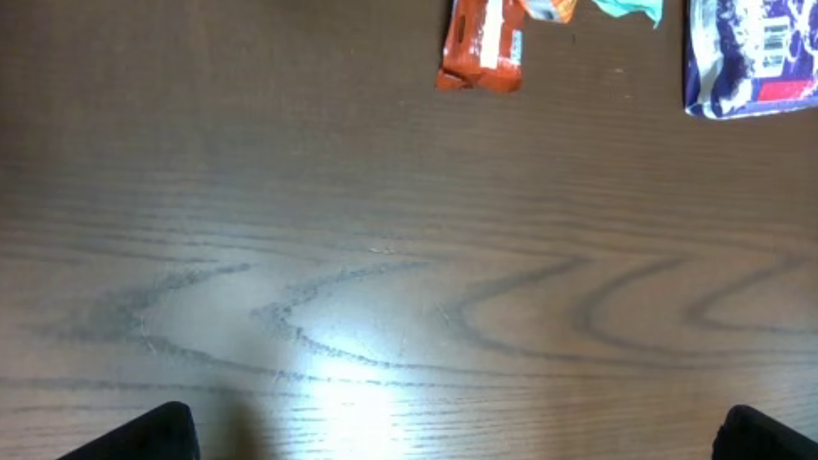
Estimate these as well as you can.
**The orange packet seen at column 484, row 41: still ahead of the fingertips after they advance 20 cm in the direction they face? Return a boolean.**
True

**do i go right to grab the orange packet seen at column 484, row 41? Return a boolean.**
True

